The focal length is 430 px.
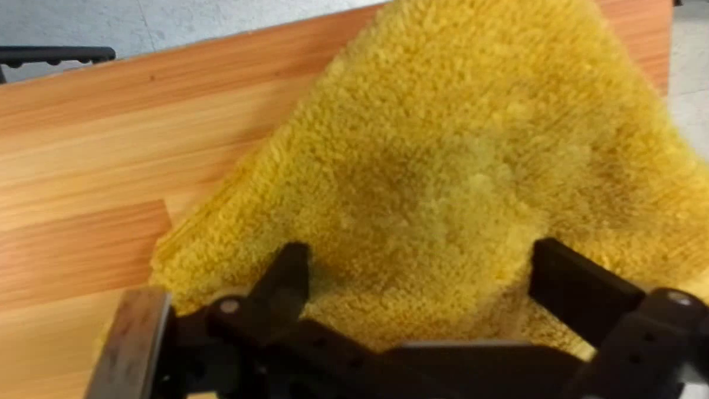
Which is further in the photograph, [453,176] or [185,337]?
[453,176]

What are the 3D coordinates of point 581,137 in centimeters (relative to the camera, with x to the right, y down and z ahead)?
(6.8, -1.9, 13.2)

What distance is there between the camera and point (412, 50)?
0.401 feet

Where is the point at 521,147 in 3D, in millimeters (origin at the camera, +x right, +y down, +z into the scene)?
(51, -16, 133)

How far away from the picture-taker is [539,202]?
0.455 ft

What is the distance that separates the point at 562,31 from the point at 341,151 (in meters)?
0.071

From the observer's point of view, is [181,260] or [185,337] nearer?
[185,337]

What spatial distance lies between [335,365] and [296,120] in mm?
73

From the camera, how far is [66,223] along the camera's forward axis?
5.85 inches

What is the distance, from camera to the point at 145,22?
2.083 ft

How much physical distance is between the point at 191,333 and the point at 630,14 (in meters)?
0.158

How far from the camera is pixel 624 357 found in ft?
0.264

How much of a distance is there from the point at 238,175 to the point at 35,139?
0.069 m

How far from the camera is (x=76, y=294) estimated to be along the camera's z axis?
0.158 metres

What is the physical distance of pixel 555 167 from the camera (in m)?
0.135

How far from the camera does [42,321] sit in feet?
0.529
